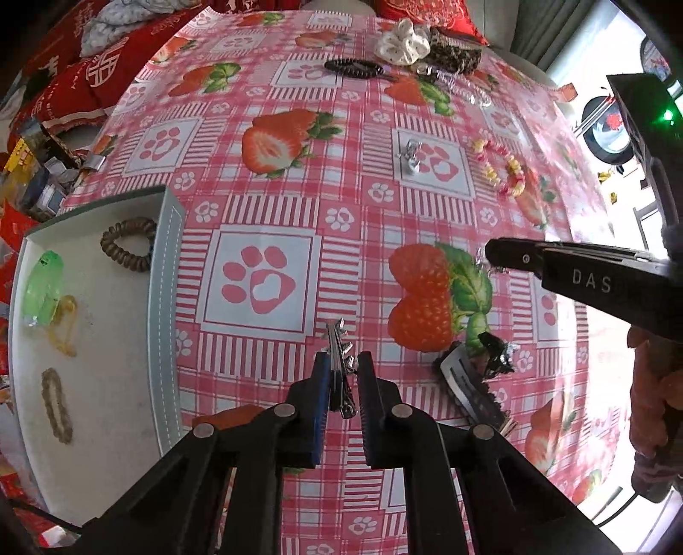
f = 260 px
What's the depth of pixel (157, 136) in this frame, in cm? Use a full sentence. The camera sees pixel (157, 136) at a depth of 18 cm.
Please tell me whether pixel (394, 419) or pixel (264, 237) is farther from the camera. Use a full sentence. Looking at pixel (394, 419) and pixel (264, 237), the one further back is pixel (264, 237).
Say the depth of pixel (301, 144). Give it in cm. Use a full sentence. In camera coordinates, pixel (301, 144) has a depth of 19 cm.
